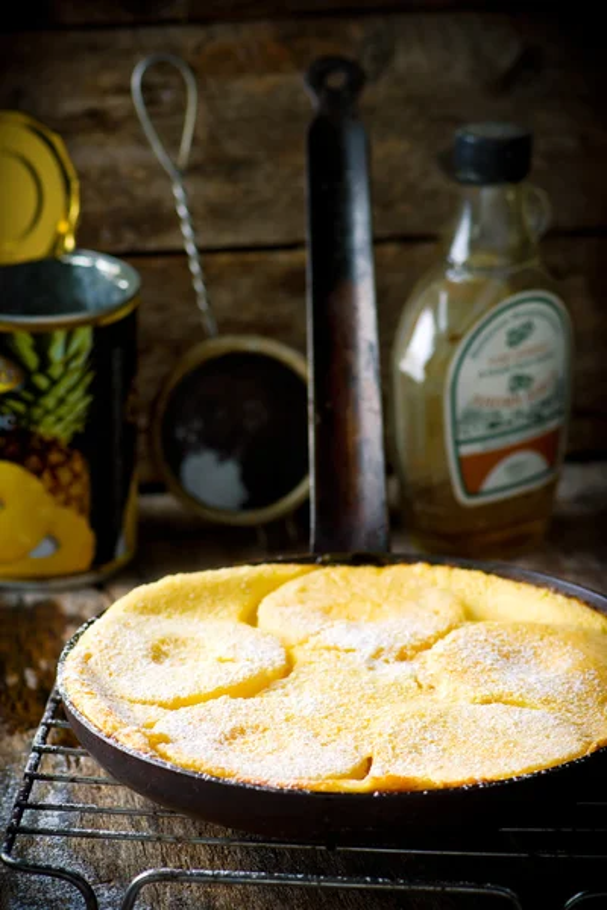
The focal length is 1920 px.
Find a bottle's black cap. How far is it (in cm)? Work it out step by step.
Pixel: (490, 153)
Endpoints: (443, 160), (531, 149)
Apparent size = √((531 − 443)² + (160 − 149)²) = 89 px
True size ≈ 3.7 cm
Distance from the camera = focal length × true size ÷ apparent size = 1920 × 3.7 ÷ 89 = 79.8 cm
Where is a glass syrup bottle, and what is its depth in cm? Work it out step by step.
Pixel: (483, 363)
Endpoints: (471, 554), (498, 123)
Apparent size = √((498 − 471)² + (554 − 123)²) = 432 px
True size ≈ 18.5 cm
Distance from the camera = focal length × true size ÷ apparent size = 1920 × 18.5 ÷ 432 = 82.2 cm
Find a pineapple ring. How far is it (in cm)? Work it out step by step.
Pixel: (179, 658)
Endpoints: (75, 654), (287, 663)
Apparent size = √((287 − 75)² + (663 − 654)²) = 212 px
True size ≈ 7.2 cm
Distance from the camera = focal length × true size ÷ apparent size = 1920 × 7.2 ÷ 212 = 65.2 cm
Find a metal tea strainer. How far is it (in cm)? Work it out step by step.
Pixel: (226, 385)
Endpoints: (158, 53), (254, 522)
Apparent size = √((254 − 158)² + (522 − 53)²) = 479 px
True size ≈ 21.5 cm
Distance from the camera = focal length × true size ÷ apparent size = 1920 × 21.5 ÷ 479 = 86.2 cm
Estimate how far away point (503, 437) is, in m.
0.831
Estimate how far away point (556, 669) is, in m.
0.648
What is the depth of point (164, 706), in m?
0.633
